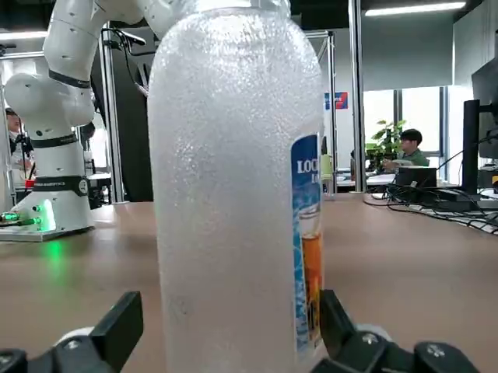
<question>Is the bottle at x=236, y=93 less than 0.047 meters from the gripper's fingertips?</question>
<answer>Nope.</answer>
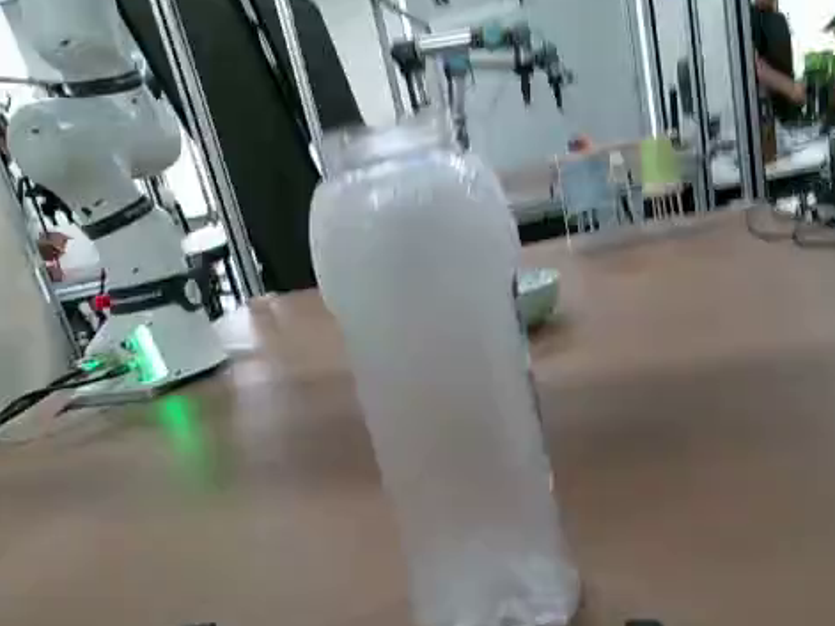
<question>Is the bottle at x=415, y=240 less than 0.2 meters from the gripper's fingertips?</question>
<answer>Yep.</answer>
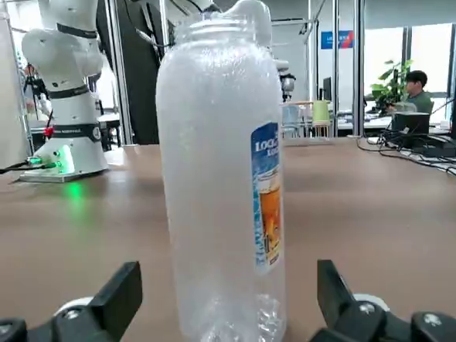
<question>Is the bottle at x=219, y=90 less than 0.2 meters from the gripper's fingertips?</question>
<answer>Yep.</answer>
